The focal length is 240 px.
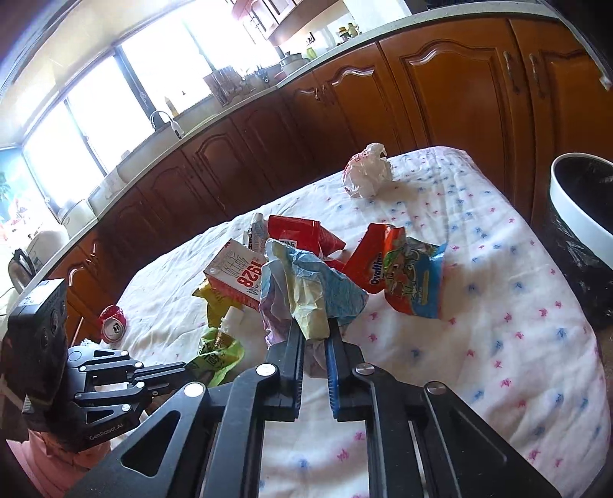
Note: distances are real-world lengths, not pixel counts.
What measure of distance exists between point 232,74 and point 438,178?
189.1cm

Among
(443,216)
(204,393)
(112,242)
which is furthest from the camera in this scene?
(112,242)

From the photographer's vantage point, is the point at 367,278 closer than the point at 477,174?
Yes

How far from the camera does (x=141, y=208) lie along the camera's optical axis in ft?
3.991

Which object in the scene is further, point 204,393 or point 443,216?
point 443,216

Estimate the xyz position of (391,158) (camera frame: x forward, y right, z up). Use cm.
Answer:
(35.5, 13.6, 17.5)

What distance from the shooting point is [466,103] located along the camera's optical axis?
44.5 cm

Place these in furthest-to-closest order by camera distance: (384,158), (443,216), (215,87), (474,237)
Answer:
(215,87) > (384,158) > (443,216) > (474,237)

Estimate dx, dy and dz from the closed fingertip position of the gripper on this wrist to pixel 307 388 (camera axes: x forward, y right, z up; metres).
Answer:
(0.024, -0.004, -0.054)

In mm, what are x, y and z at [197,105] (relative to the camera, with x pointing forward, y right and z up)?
(1421, -911, 1264)

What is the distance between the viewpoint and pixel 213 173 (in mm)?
1332

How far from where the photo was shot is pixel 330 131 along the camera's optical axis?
1.155 metres

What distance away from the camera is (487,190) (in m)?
0.202

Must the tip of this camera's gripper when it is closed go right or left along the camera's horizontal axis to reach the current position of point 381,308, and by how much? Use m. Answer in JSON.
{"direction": "right", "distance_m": 0.054}

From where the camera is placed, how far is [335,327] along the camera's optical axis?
109 mm

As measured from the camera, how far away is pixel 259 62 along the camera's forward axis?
1.423m

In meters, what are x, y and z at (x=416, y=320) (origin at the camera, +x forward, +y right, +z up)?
(0.154, 0.076, -0.042)

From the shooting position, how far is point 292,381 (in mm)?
77

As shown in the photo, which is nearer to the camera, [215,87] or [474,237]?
[474,237]

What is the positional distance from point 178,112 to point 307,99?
1.190 metres

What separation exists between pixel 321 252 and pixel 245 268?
0.069 meters

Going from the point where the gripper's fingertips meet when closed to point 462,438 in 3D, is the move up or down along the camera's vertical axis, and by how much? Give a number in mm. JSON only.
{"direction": "down", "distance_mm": 18}

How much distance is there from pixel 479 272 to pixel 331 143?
1.298m

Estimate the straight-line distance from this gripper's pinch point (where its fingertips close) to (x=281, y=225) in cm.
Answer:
9.8

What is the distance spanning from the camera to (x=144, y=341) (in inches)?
11.47

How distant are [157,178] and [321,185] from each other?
1329mm

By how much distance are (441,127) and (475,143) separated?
0.417 ft
